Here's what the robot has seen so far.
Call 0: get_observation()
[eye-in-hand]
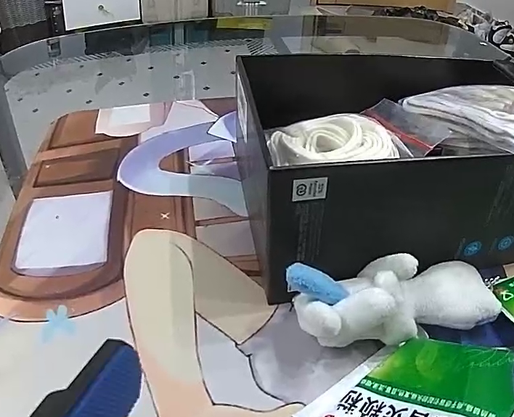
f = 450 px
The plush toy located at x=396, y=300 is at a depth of 16.1 cm.
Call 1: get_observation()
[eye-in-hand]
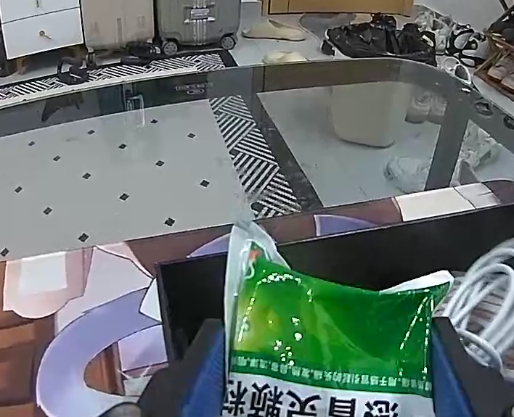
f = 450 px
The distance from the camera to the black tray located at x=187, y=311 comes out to 16.2 cm.
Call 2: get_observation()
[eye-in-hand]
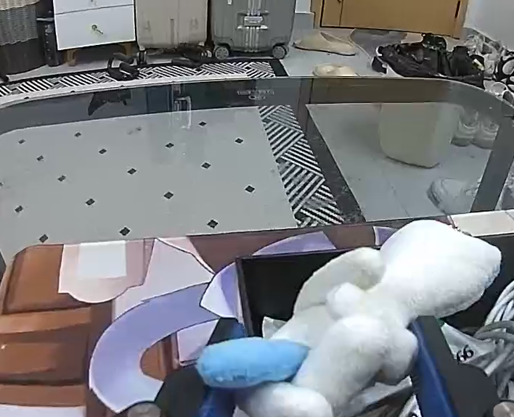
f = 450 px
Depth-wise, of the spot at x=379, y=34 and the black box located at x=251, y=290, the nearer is the black box located at x=251, y=290.
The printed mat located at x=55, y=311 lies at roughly 23.2 cm from the camera.
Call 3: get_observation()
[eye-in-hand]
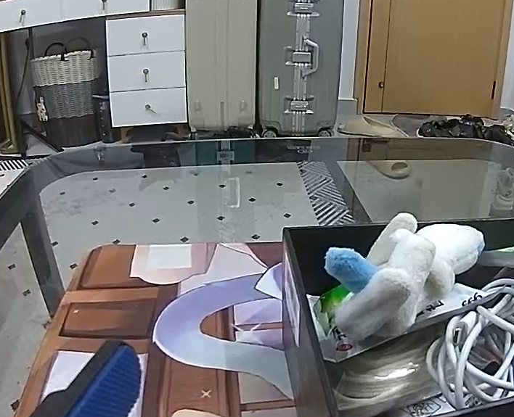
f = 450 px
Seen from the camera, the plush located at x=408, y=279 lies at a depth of 13.9 cm.
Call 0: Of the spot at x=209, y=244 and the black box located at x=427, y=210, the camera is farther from the spot at x=209, y=244.
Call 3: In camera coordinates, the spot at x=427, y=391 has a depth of 15.5 cm.
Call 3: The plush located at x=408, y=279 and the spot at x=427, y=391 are 5.4 cm apart.
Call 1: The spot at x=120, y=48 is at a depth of 170.1 cm.
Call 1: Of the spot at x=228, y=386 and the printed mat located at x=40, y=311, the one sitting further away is the printed mat located at x=40, y=311.
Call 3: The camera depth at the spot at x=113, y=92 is 184.4 cm.
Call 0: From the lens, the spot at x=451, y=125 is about 20.5 cm away.
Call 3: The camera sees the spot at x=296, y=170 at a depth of 57.8 cm.
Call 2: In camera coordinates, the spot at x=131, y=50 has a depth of 176.0 cm.
